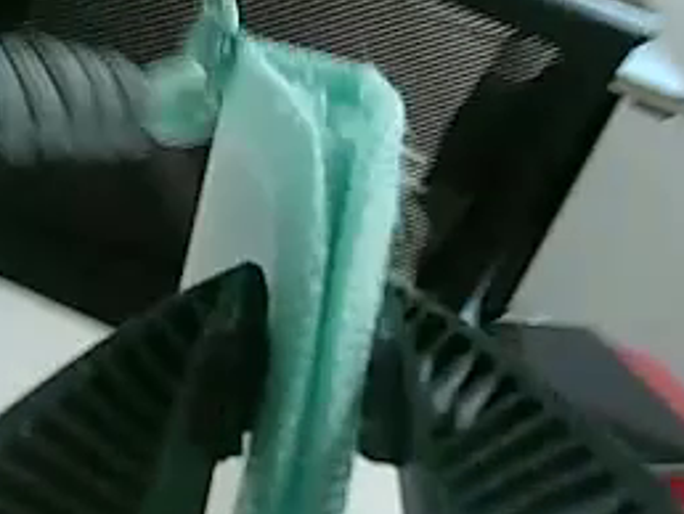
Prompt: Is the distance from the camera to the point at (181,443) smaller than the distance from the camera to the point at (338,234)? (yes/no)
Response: Yes

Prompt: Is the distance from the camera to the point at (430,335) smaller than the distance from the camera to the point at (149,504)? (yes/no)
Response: No

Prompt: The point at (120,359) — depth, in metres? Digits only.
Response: 0.115

